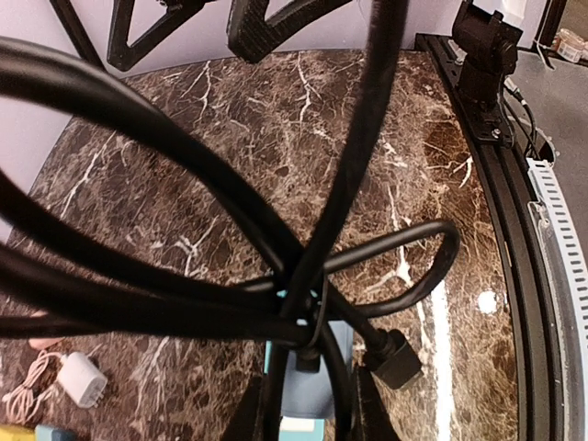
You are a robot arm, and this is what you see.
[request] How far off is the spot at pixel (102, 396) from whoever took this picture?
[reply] The spot at pixel (102, 396) sits about 10.0 inches away.
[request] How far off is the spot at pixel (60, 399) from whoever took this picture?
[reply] The spot at pixel (60, 399) sits about 10.0 inches away.
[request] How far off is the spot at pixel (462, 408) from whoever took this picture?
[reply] The spot at pixel (462, 408) sits about 8.4 inches away.
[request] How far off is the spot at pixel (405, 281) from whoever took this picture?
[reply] The spot at pixel (405, 281) sits about 11.2 inches away.
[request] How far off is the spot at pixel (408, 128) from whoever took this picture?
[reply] The spot at pixel (408, 128) sits about 15.1 inches away.
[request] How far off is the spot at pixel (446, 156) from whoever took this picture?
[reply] The spot at pixel (446, 156) sits about 13.9 inches away.
